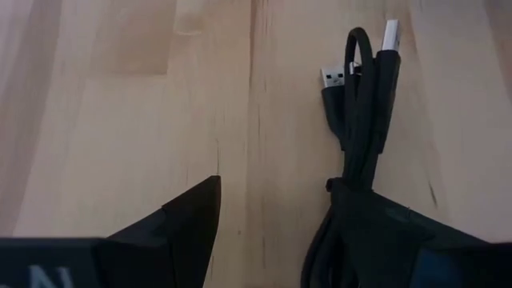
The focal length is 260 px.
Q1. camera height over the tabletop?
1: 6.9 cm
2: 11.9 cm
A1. 2

